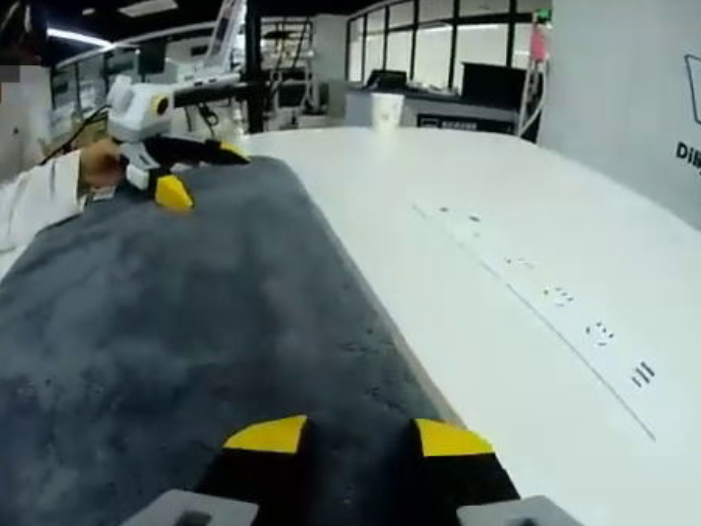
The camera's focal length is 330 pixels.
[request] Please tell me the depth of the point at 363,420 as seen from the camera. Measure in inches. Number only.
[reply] 4.5
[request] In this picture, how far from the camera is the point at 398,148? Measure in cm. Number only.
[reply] 56.0
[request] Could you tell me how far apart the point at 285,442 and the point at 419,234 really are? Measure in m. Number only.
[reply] 0.216
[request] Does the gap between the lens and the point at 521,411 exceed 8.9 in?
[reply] no
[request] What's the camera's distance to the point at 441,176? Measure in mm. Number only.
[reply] 426
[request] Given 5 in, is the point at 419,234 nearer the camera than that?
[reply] no
